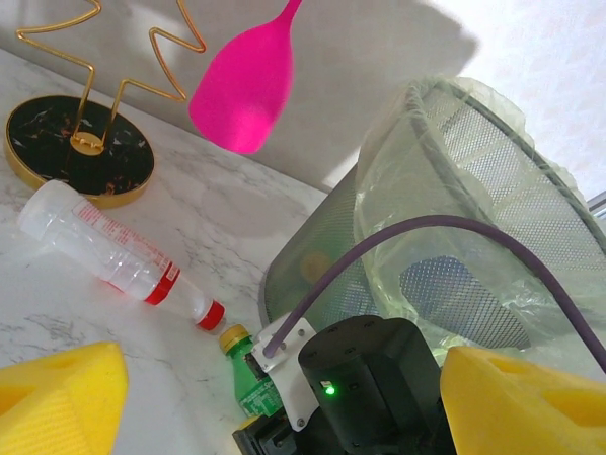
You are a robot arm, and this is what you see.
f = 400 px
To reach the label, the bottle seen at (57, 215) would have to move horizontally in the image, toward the right.
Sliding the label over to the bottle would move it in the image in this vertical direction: up.
